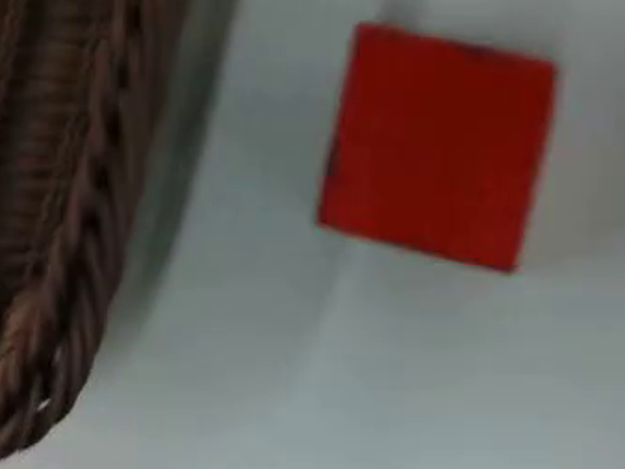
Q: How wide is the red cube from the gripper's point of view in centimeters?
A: 4.8 cm.
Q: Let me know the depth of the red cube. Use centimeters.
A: 26.0 cm.
